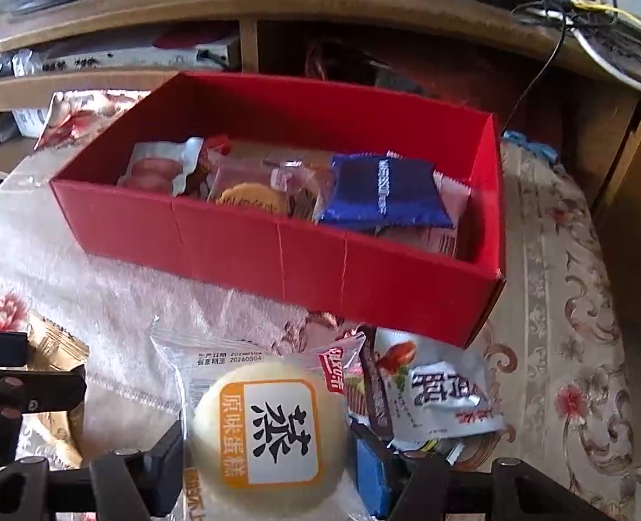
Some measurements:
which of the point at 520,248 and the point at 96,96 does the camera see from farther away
The point at 96,96.
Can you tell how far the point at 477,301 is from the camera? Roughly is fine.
Approximately 213 mm.
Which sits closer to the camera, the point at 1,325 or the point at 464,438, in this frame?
The point at 464,438.
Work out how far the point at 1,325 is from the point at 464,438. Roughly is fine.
Approximately 314 mm.
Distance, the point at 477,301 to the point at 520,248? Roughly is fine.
Approximately 127 mm.
